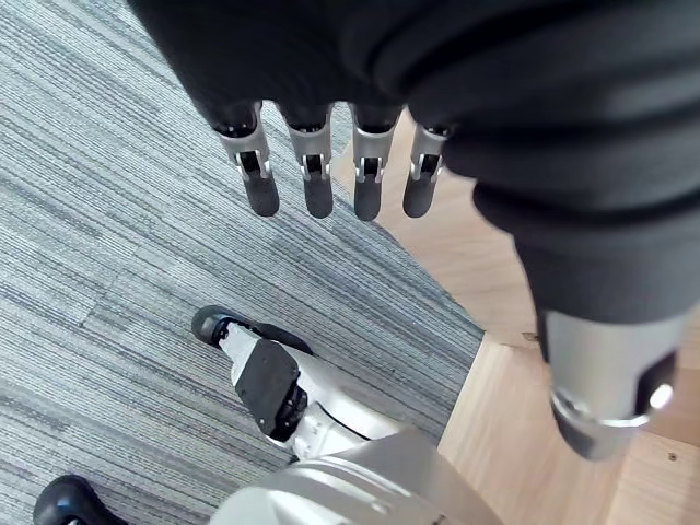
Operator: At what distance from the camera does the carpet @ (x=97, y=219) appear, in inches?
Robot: approx. 18.7 in
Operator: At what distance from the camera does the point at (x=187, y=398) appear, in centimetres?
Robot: approx. 48.9 cm
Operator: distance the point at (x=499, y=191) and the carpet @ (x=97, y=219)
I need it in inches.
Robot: approx. 23.0 in
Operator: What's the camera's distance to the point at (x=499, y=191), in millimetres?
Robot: approx. 49 mm
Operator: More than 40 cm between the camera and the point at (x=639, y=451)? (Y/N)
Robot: Y
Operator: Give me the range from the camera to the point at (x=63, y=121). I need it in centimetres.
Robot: approx. 47.2 cm
